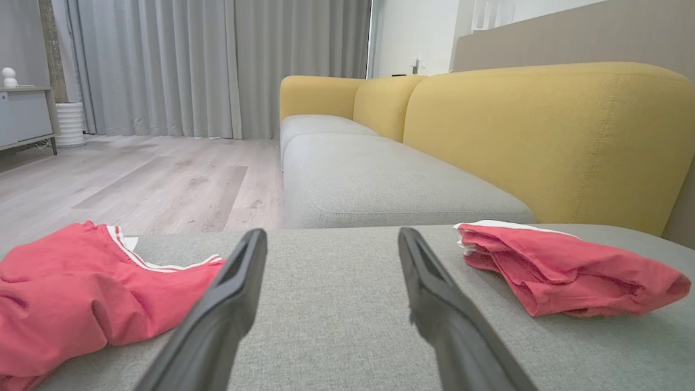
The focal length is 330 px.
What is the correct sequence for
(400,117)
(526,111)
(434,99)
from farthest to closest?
1. (400,117)
2. (434,99)
3. (526,111)

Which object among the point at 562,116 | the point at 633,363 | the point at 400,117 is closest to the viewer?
the point at 633,363

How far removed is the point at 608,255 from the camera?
0.30m

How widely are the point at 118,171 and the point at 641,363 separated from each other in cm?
252.5

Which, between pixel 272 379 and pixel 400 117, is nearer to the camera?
pixel 272 379

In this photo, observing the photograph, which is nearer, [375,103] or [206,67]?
[375,103]

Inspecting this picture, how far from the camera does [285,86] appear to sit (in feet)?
9.29

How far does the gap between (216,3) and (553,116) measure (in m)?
3.43

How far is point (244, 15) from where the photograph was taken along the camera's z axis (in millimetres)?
3320

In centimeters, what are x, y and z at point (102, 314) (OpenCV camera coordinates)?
(-16.4, 8.0, 20.6)

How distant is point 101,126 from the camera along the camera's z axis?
330.4 cm

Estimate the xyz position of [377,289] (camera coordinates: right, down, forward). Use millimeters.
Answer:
(30, 96, 335)

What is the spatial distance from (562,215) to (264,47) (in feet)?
11.06

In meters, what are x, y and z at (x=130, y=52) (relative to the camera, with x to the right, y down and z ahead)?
(-2.144, -1.419, 3.170)

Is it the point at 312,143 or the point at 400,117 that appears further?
the point at 400,117

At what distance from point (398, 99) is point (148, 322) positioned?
175.7cm

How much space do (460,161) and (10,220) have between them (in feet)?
6.06

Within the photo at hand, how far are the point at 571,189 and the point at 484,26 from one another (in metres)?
1.41

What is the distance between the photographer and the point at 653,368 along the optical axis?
26.3 centimetres

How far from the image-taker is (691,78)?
2.679 ft

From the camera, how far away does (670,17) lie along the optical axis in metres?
0.86

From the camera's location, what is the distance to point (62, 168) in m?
2.07

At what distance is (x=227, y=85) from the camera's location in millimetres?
3446
